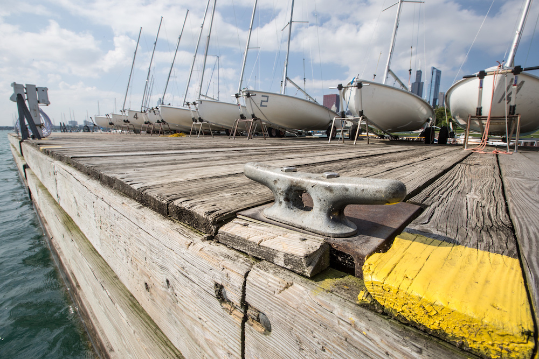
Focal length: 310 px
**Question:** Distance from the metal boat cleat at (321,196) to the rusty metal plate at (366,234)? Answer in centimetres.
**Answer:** 10.5 centimetres.

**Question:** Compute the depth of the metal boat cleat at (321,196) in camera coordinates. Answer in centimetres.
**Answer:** 51.8 centimetres.

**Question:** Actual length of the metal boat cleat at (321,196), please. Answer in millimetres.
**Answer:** 267 millimetres.

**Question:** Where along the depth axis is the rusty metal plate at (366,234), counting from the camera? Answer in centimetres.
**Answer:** 53.2 centimetres.

